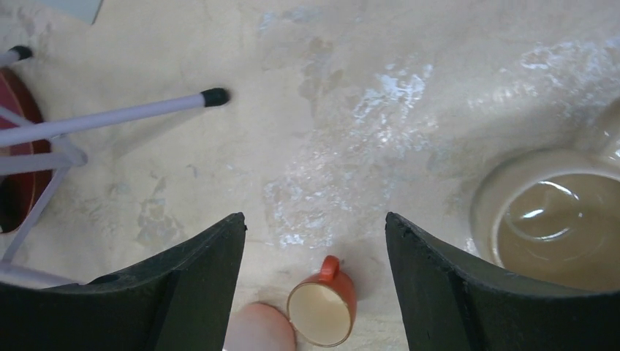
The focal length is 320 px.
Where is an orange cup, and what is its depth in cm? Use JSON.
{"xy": [322, 303], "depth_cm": 28.5}
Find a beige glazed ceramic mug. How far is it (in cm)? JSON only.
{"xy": [545, 213], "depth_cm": 25.0}
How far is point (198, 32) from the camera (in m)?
0.354
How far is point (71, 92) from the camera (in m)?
0.456
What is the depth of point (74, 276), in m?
0.530
